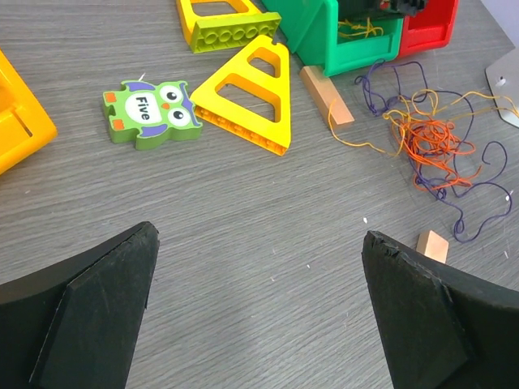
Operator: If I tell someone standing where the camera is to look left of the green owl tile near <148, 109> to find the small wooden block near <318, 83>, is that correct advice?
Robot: no
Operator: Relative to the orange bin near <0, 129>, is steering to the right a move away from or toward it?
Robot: away from
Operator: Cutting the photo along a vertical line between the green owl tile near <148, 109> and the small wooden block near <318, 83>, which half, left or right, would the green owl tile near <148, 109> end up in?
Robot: left
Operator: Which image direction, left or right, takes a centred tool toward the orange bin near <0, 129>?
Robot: left
